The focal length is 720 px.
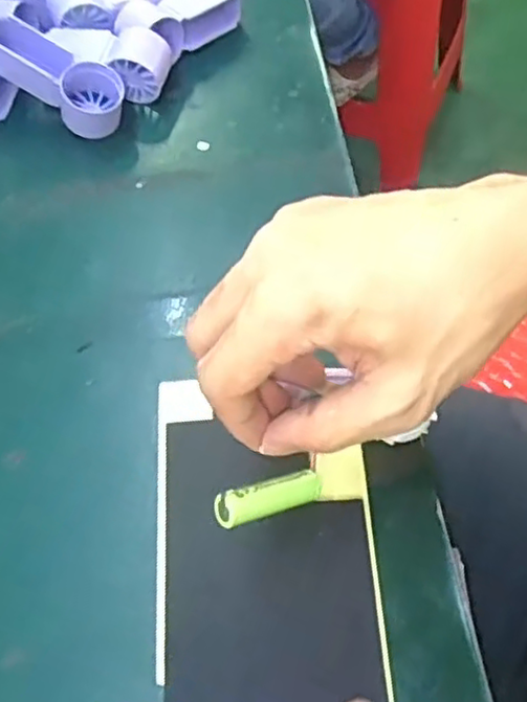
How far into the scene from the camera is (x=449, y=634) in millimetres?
338

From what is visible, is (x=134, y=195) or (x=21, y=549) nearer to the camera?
(x=21, y=549)

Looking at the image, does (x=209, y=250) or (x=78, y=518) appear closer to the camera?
(x=78, y=518)

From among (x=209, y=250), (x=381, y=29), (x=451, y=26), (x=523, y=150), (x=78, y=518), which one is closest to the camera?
(x=78, y=518)

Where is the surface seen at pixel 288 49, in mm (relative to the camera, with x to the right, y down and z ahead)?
(19, -223, 534)

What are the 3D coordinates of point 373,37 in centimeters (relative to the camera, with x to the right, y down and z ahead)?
(18.9, -53.8, 123.1)

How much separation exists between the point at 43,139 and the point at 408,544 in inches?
14.15

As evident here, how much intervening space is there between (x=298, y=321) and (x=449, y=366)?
57mm

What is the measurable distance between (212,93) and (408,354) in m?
0.350

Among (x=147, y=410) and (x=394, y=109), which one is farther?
(x=394, y=109)

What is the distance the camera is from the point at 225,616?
0.334 metres

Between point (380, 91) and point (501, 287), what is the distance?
1.280 meters

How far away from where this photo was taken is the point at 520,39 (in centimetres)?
183.2

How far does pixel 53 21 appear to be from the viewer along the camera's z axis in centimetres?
53.5

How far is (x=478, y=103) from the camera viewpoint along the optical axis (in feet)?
5.132

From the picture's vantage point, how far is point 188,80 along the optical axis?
0.533m

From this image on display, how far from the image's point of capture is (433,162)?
5.236 feet

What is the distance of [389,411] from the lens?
0.250 m

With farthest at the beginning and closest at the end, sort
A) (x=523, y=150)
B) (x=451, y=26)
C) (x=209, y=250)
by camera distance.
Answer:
(x=523, y=150), (x=451, y=26), (x=209, y=250)

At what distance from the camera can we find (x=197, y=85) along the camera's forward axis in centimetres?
52.9

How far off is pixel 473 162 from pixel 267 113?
123.3 cm

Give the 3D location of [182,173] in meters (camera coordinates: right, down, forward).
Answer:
(-0.054, -0.119, 0.483)

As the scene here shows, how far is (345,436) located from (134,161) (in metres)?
0.301
